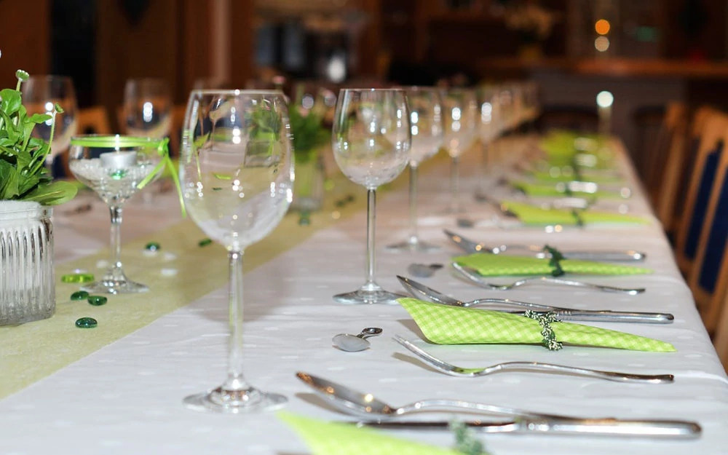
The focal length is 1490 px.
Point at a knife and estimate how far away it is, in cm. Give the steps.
Pixel: (563, 426)
Opposite edges: (357, 423), (700, 429)
Size in pixels = √((700 − 357)² + (429 − 423)²) = 343 px
Real size ≈ 21.1 cm
Depth = focal length × real size ÷ size in pixels = 1490 × 21.1 ÷ 343 = 91.7 cm
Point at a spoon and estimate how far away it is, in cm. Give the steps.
Pixel: (520, 418)
Opposite edges: (295, 374), (697, 432)
Size in pixels = √((697 − 295)² + (432 − 374)²) = 406 px
Real size ≈ 25.2 cm
Depth = focal length × real size ÷ size in pixels = 1490 × 25.2 ÷ 406 = 92.5 cm
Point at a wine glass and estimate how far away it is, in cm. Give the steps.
Pixel: (236, 204)
Opposite edges: (234, 411), (236, 90)
Size in pixels = √((236 − 234)² + (411 − 90)²) = 321 px
Real size ≈ 20.4 cm
Depth = focal length × real size ÷ size in pixels = 1490 × 20.4 ÷ 321 = 94.7 cm
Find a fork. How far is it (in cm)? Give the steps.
Pixel: (532, 368)
Opposite edges: (392, 337), (672, 381)
Size in pixels = √((672 − 392)² + (381 − 337)²) = 283 px
Real size ≈ 19.4 cm
Depth = focal length × real size ÷ size in pixels = 1490 × 19.4 ÷ 283 = 102.1 cm
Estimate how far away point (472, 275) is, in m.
1.381
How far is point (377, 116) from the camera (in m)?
1.248
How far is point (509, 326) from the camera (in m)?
1.112
